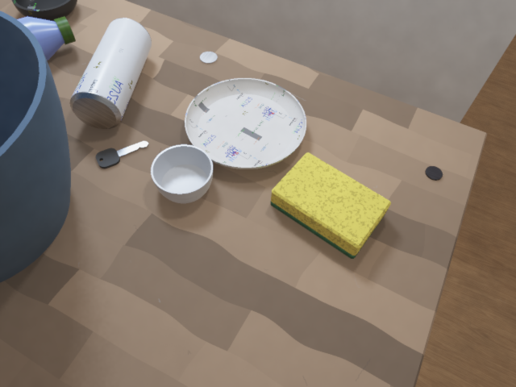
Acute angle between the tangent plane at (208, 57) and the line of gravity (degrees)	90
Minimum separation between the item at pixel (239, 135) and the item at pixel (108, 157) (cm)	4.4
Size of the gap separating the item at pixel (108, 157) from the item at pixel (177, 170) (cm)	3.8
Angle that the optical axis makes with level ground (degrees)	56
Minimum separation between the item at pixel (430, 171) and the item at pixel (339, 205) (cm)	7.2
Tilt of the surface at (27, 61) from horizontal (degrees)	83
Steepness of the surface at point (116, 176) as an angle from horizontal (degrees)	0
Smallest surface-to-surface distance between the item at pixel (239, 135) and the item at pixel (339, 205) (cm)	1.4
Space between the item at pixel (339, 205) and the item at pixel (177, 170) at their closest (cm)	6.0
